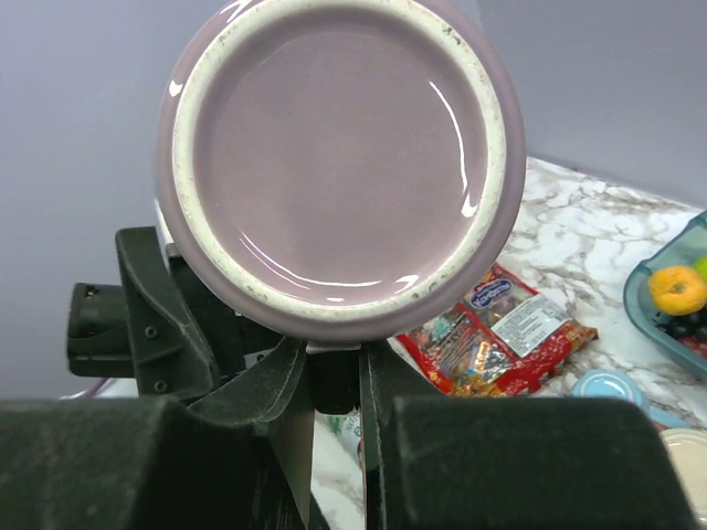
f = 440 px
| more remote of the spot at pixel <90, 244> and the spot at pixel <254, 285> | spot at pixel <90, 244> |
| the spot at pixel <103, 343> depth estimate (centimeters) | 29.2 |
| more remote of the spot at pixel <614, 310> and the spot at pixel <458, 110> | spot at pixel <614, 310> |
| the spot at pixel <148, 293> camera depth (centimeters) | 21.7 |
| point-to-point distance the spot at pixel <458, 110>–the spot at pixel <103, 343> (centimeters) | 29.1 |
| distance camera to the spot at pixel <139, 271> (centimeters) | 22.8 |
